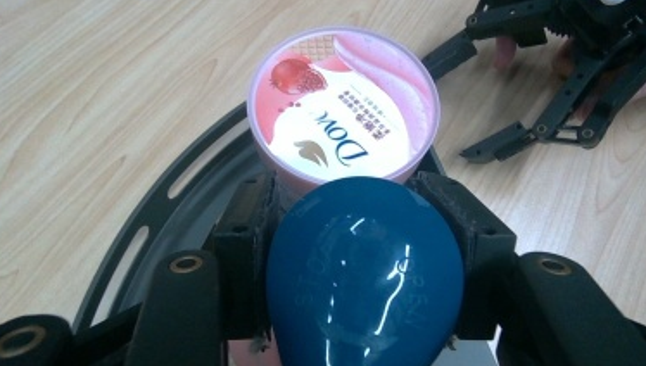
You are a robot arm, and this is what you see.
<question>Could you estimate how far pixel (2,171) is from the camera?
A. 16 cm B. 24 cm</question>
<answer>B</answer>
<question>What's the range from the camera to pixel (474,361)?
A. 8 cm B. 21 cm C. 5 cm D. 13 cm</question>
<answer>B</answer>
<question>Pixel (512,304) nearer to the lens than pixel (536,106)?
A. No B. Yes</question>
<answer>B</answer>
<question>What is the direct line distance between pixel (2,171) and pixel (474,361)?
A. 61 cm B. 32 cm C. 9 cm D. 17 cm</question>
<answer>B</answer>
